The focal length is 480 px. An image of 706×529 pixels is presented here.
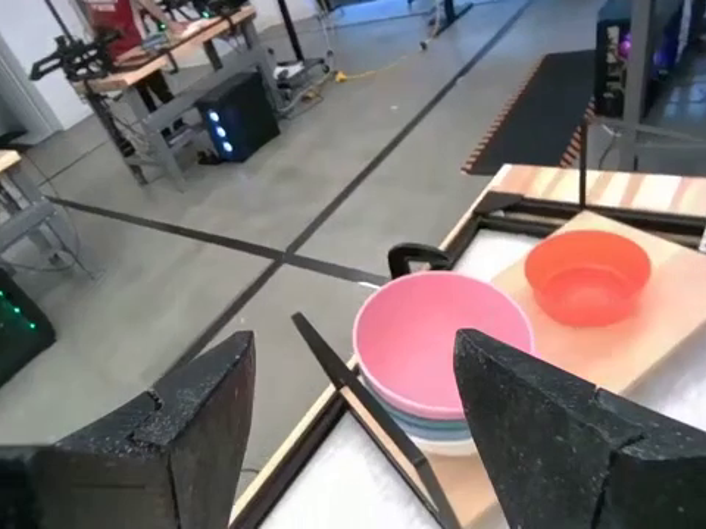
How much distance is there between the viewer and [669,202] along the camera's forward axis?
69.6cm

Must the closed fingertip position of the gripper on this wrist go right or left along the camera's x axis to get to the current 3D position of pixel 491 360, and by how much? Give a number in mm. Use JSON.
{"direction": "right", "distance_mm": 25}

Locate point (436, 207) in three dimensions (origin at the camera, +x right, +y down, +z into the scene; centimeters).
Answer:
(37.4, -26.0, 223.2)

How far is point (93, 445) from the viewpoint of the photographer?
5.5 centimetres

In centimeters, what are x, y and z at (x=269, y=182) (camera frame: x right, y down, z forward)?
(-51.9, -50.3, 290.6)

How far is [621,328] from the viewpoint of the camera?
0.539m

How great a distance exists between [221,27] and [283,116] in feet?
2.427

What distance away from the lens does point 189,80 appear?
3.450 m

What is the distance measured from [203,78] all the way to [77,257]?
1.484m

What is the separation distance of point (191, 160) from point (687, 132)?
9.642 feet

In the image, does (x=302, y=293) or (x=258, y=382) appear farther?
(x=302, y=293)

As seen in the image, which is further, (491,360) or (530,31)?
(530,31)

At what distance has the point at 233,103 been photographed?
305.7 cm

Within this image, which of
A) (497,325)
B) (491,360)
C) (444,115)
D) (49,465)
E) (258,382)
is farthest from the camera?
(444,115)

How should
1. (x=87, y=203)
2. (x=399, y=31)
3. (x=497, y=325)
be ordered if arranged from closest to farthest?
(x=497, y=325) < (x=87, y=203) < (x=399, y=31)

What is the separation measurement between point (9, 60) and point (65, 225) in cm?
301.2

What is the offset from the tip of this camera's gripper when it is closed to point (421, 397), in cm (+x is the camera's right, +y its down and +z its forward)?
(6.1, 10.1, 32.8)

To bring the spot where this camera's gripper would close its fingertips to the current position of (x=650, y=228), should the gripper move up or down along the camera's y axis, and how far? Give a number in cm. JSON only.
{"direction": "up", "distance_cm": 6.9}

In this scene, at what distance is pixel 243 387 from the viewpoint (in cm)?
9.1

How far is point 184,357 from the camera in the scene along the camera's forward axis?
76.03 inches

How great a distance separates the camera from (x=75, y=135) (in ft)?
15.443

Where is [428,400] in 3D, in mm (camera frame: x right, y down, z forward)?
(67, 123, 435)

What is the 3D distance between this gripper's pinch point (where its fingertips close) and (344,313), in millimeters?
1784

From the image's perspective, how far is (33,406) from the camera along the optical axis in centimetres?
194.7

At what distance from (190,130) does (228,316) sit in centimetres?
175.2

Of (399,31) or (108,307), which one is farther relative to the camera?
(399,31)

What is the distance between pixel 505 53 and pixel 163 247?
2635 mm
